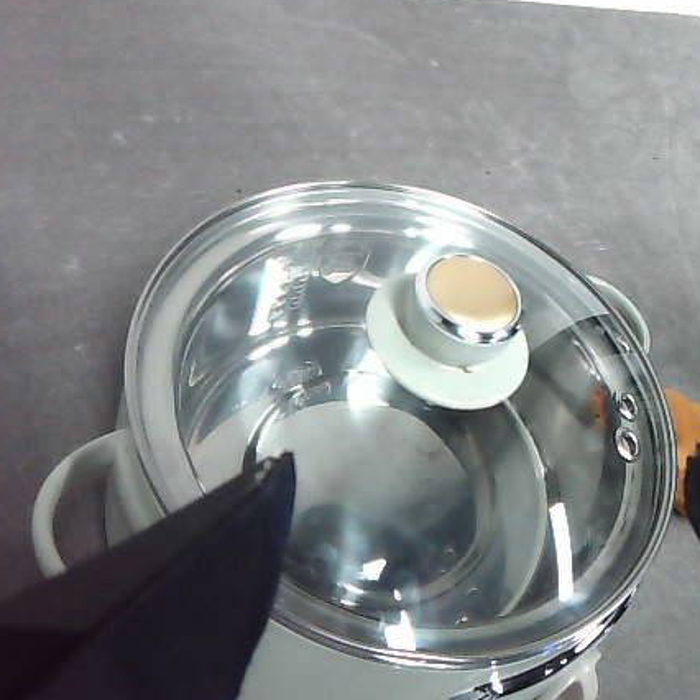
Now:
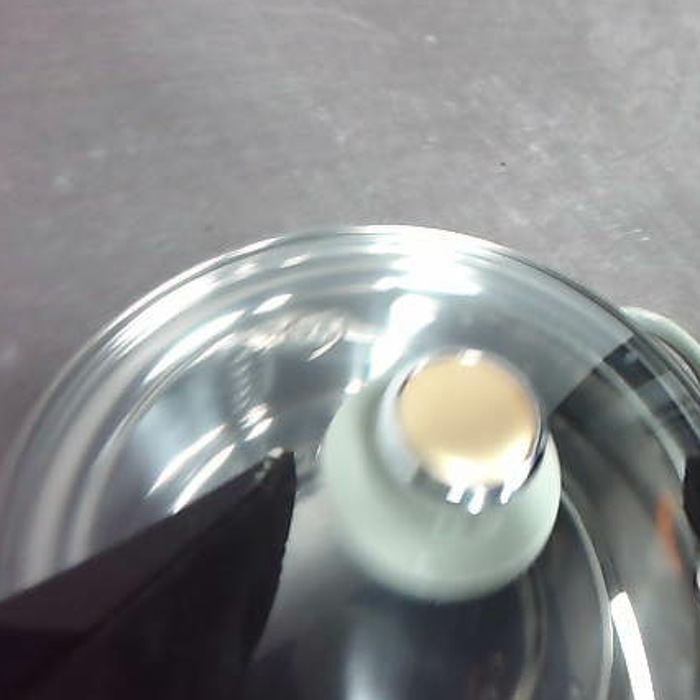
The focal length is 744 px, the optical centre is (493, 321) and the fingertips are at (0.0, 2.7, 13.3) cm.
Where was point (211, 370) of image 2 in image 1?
[265, 278]
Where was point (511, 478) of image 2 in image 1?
[496, 334]
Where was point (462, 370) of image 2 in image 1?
[472, 264]
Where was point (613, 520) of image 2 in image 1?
[549, 428]
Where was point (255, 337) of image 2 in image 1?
[299, 257]
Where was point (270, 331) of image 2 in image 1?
[310, 255]
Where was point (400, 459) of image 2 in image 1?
[427, 310]
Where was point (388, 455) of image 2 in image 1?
[419, 312]
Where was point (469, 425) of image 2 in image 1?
[473, 298]
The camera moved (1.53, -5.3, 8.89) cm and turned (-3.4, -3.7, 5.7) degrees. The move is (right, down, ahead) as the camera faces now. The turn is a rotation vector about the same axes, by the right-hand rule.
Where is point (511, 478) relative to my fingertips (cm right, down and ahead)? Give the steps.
Match in image 1: (496, 334)
Lens distortion: small
Corrected for the turn = (496, 334) rotated by (3.4, 3.7, -5.7) degrees = (543, 287)
Parallax in y = 287 − 478 = -191 px
Pixels from centre = 287 − 321 = -34 px
Depth = (focal length × move down − pixels from centre × move ahead) ÷ parallax = (744 × (-5.3) − (-34) × 8.89) ÷ (-191) = (-3943.2 − (-302.26)) ÷ (-191) = -3640.94 ÷ (-191) = 19.1 cm
Right of the camera = (x − centre x) × depth ÷ focal length = (511 − 493) × 19.1 ÷ 744 = 0.5 cm
Down from the camera = (y − centre y) × depth ÷ focal length = (478 − 321) × 19.1 ÷ 744 = 4.0 cm
From the fingertips = (right, down, depth) − fingertips = (0.5, 4.0, 19.1) − (0.0, 2.7, 13.3) = (0.5, 1.3, 5.8) cm
Would closing now pinch that exact spot? no
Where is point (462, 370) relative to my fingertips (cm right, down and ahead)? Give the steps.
Match in image 1: (472, 264)
Lens distortion: small
Corrected for the turn = (472, 264) rotated by (3.4, 3.7, -5.7) degrees = (512, 219)
Parallax in y = 219 − 370 = -151 px
Pixels from centre = 219 − 321 = -102 px
Depth = (focal length × move down − pixels from centre × move ahead) ÷ parallax = (744 × (-5.3) − (-102) × 8.89) ÷ (-151) = (-3943.2 − (-906.78)) ÷ (-151) = -3036.42 ÷ (-151) = 20.1 cm
Right of the camera = (x − centre x) × depth ÷ focal length = (462 − 493) × 20.1 ÷ 744 = -0.8 cm
Down from the camera = (y − centre y) × depth ÷ focal length = (370 − 321) × 20.1 ÷ 744 = 1.3 cm
From the fingertips = (right, down, depth) − fingertips = (-0.8, 1.3, 20.1) − (0.0, 2.7, 13.3) = (-0.8, -1.4, 6.8) cm
Would closing now pinch that exact spot? no
